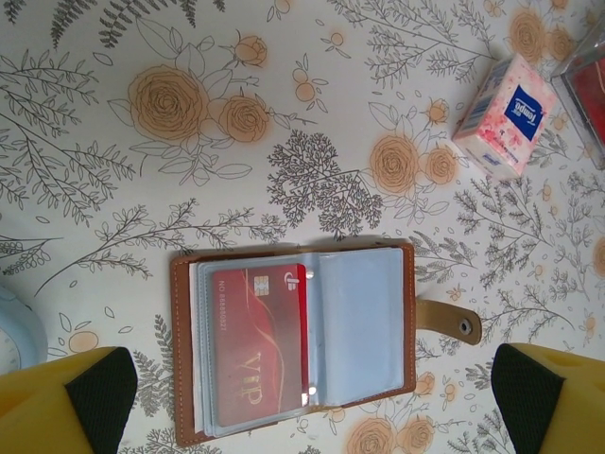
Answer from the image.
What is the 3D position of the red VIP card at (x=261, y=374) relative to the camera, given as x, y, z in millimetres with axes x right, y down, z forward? [-25, 82, 206]
